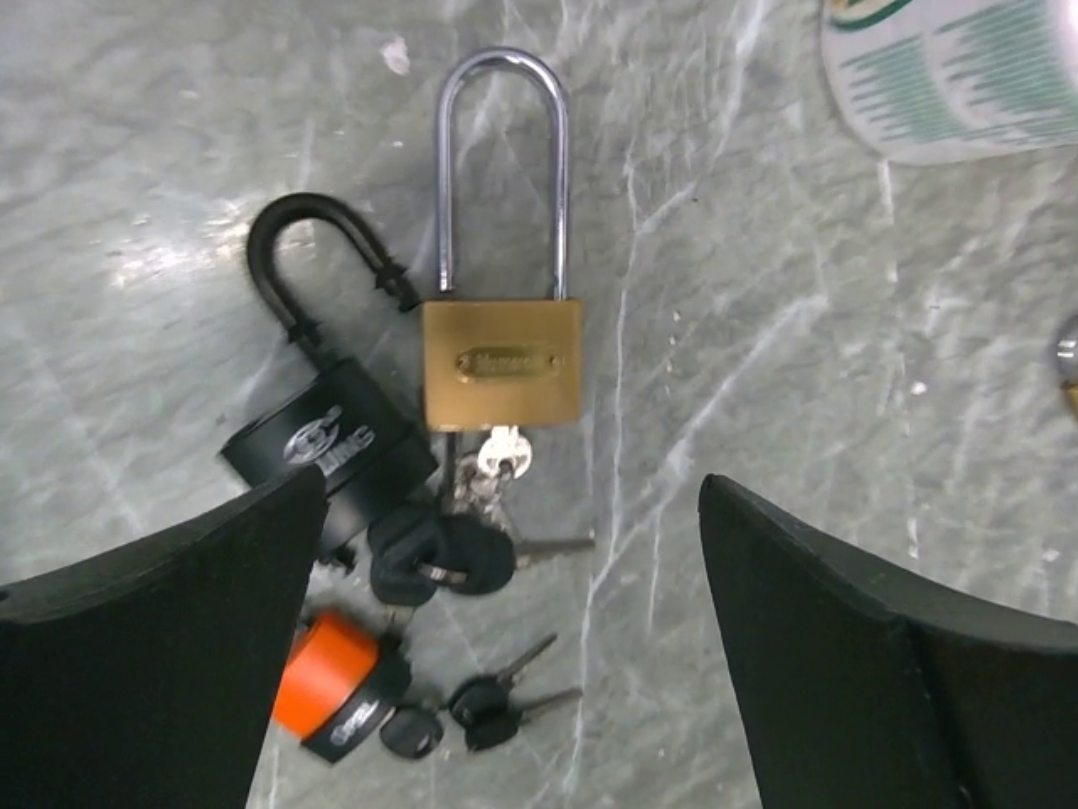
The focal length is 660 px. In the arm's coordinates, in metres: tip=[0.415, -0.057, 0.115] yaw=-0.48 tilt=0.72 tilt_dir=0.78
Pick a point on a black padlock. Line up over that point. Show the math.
Black padlock: pixel (342, 425)
Spot straight below the gripper: (459, 410)
Gap right in the image ≈ -0.039 m
Gap up in the image ≈ -0.001 m
Image right, in the arm's axes = (cos(yaw), sin(yaw)) = (cos(-0.48), sin(-0.48)) = (0.887, -0.462)
Image up, in the arm's axes = (-sin(yaw), cos(yaw)) = (0.462, 0.887)
Move = gap right * image right + gap up * image up = -0.039 * (0.887, -0.462) + (-0.001) * (0.462, 0.887) = (-0.035, 0.017) m
Goal = tip + move = (0.415, -0.057) + (-0.035, 0.017) = (0.380, -0.040) m
Distance to move = sqrt((-0.035)^2 + 0.017^2) = 0.039 m
Lined up before the move (within 0.02 m)? 0.039 >= 0.02, so no
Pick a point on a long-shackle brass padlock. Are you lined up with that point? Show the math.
Long-shackle brass padlock: pixel (502, 361)
Spot straight below the gripper: (459, 410)
Gap right in the image ≈ 0.015 m
Gap up in the image ≈ 0.017 m
Image right, in the arm's axes = (cos(yaw), sin(yaw)) = (cos(-0.48), sin(-0.48)) = (0.887, -0.462)
Image up, in the arm's axes = (-sin(yaw), cos(yaw)) = (0.462, 0.887)
Move = gap right * image right + gap up * image up = 0.015 * (0.887, -0.462) + 0.017 * (0.462, 0.887) = (0.021, 0.008) m
Goal = tip + move = (0.415, -0.057) + (0.021, 0.008) = (0.436, -0.049) m
Distance to move = sqrt(0.021^2 + 0.008^2) = 0.022 m
Lined up (within 0.02 m)? 0.022 >= 0.02, so no
